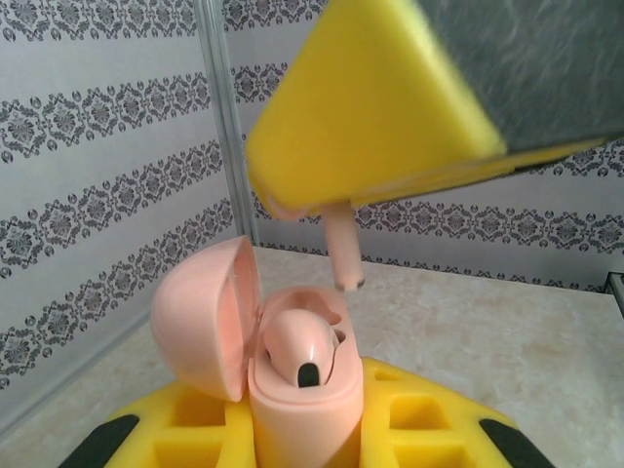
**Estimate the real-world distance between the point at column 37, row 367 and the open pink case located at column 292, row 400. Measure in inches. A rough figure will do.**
25

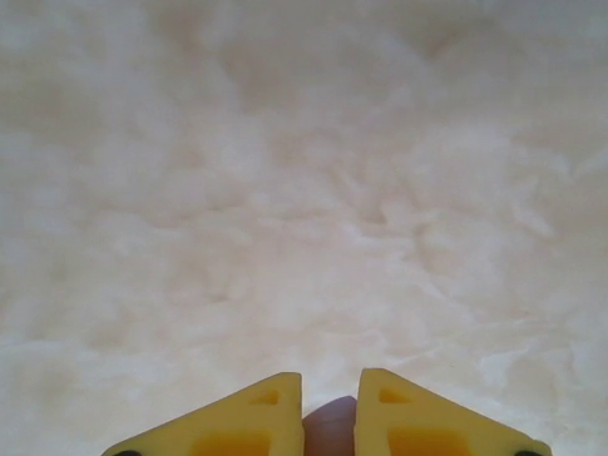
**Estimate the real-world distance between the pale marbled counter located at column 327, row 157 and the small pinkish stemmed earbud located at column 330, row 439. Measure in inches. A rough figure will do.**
6

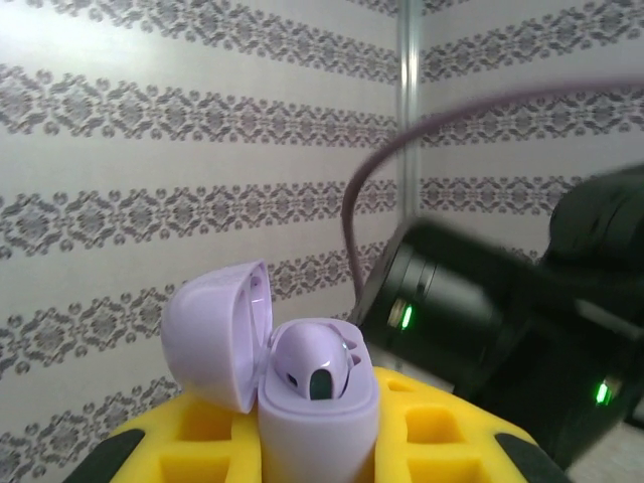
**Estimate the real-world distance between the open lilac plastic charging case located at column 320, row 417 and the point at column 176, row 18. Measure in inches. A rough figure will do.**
24

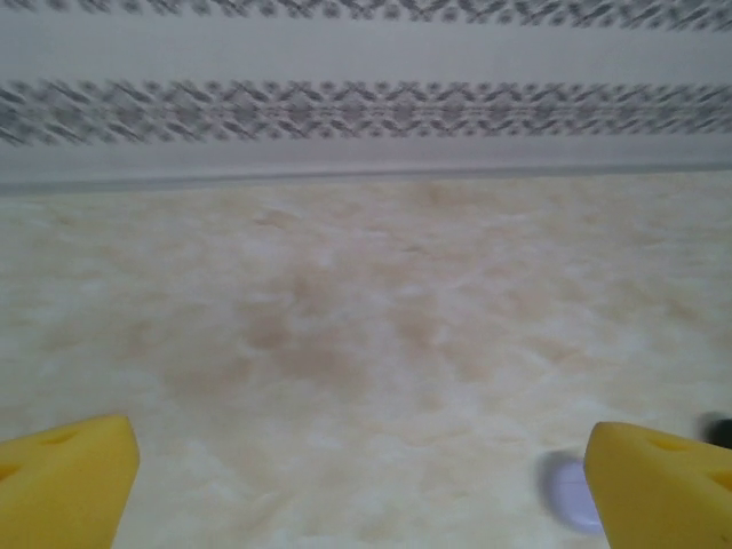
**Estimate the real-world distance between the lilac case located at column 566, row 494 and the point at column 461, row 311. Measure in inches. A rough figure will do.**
7

